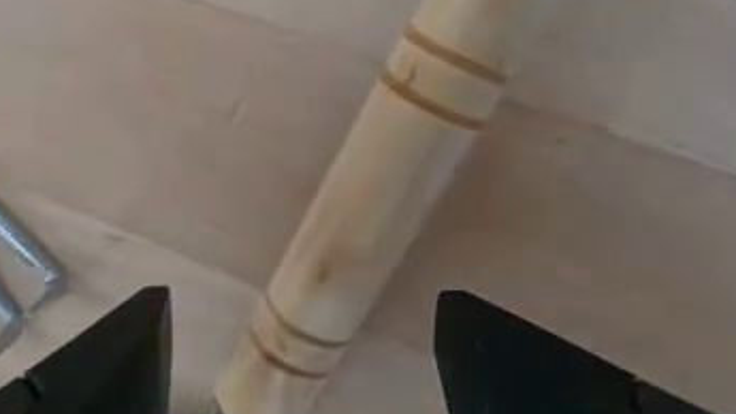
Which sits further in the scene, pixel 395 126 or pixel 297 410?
pixel 297 410

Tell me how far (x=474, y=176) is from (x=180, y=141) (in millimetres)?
55

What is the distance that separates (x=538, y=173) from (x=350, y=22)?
0.042 metres

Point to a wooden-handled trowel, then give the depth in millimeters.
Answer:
(368,188), 106 millimeters

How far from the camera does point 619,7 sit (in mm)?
120

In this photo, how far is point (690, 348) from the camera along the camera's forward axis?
0.126m

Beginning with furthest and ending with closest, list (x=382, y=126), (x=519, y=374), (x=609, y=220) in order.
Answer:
(x=609, y=220) > (x=382, y=126) > (x=519, y=374)

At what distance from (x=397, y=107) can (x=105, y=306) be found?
0.253 ft

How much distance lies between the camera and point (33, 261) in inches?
5.39

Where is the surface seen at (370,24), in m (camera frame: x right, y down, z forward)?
(0.000, -0.032, 0.124)

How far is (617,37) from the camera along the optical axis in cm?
12.0

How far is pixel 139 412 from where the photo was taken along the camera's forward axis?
80mm

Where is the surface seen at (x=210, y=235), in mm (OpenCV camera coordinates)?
(-31, 6, 133)

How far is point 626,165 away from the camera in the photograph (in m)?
0.123

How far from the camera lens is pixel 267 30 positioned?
0.127 metres

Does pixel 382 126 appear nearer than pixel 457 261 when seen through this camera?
Yes

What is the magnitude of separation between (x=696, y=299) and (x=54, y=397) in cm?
10.3

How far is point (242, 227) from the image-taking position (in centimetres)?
13.2
